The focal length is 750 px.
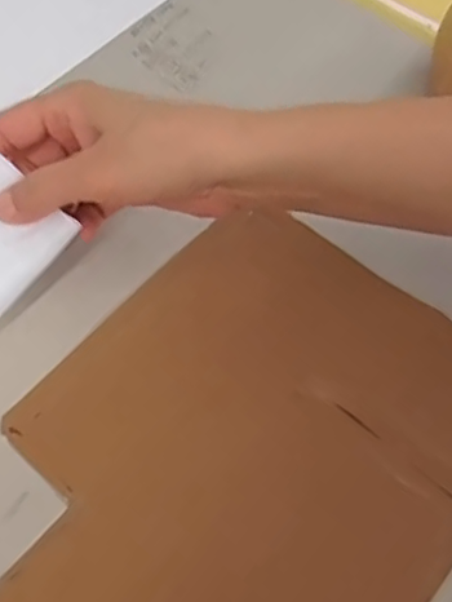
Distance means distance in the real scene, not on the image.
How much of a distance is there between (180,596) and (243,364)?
107mm

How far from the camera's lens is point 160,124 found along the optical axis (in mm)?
317

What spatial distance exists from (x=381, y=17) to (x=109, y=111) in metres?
0.26

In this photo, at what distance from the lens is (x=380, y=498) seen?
35.2 centimetres

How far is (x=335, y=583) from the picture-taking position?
1.116 ft

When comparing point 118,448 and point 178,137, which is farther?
point 118,448

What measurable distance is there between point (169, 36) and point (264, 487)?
0.29 metres

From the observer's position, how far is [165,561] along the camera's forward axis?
1.105 ft

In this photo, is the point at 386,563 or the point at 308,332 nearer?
the point at 386,563

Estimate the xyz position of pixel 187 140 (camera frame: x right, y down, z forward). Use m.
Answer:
(-0.016, -0.069, 0.314)

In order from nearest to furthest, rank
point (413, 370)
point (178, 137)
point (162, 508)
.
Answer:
point (178, 137) → point (162, 508) → point (413, 370)

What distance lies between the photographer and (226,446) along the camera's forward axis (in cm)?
35.8

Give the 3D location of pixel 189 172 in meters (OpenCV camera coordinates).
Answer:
(-0.016, -0.056, 0.318)

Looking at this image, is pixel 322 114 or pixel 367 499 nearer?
pixel 322 114

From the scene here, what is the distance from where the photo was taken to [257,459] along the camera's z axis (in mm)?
357

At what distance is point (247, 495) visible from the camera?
13.84 inches

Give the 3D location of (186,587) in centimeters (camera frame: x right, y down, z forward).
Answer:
(-1.8, 12.3, 33.4)

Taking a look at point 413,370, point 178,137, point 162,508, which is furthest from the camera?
point 413,370

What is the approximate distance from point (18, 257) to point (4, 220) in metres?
0.02

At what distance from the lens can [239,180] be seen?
0.32 metres

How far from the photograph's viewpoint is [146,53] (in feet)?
1.54

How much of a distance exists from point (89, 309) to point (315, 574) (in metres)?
0.16

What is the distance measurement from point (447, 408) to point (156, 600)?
162 mm
